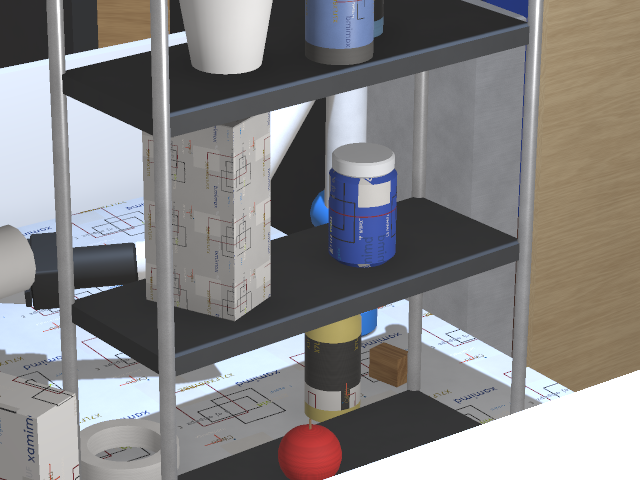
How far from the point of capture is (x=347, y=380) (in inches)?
89.77

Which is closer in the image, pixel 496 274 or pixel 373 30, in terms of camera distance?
pixel 373 30

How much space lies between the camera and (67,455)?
1921 mm

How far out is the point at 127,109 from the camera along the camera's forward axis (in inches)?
72.47

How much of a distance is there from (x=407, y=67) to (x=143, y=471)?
19.48 inches

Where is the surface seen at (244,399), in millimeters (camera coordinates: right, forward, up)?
(-80, 2345, -170)

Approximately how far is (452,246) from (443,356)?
0.343 metres

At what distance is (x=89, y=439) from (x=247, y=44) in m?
0.509

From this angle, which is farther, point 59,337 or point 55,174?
point 59,337

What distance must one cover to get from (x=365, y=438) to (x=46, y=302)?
1.199 ft

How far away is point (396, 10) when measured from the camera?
6.865 feet

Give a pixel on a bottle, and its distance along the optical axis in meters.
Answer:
(332, 369), 2.271 meters

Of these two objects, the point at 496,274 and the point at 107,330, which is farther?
the point at 496,274

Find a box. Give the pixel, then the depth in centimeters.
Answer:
(215,217), 193.4 centimeters

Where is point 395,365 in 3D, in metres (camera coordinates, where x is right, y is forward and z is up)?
(0.081, 2.365, -0.135)

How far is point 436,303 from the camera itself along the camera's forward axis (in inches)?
138.72

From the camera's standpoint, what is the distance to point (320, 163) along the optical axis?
3.683 m

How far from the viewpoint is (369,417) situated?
7.448 feet

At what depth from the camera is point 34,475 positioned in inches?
74.53
